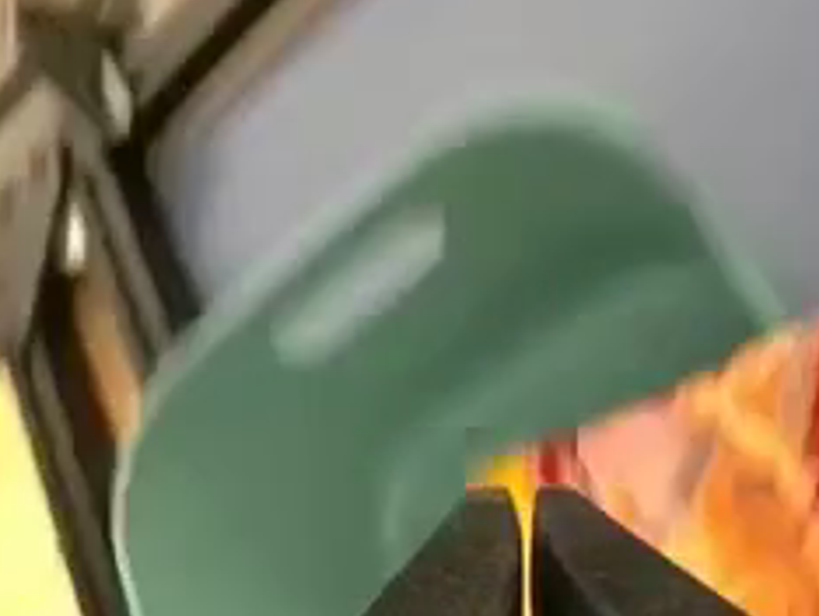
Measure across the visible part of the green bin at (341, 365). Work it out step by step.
True size ~ 14.3 cm
Opposite edges: (127, 597), (669, 177)
Size in pixels = sqrt((669 - 127)**2 + (597 - 177)**2) = 686 px
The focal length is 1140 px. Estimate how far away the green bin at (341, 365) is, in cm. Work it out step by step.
Depth = focal length * true size / size in pixels = 1140 * 14.3 / 686 = 23.8 cm
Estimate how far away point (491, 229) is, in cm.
22.7
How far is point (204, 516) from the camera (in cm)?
25.7
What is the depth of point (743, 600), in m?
0.17
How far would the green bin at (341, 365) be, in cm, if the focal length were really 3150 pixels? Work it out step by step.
Depth = focal length * true size / size in pixels = 3150 * 14.3 / 686 = 65.7 cm
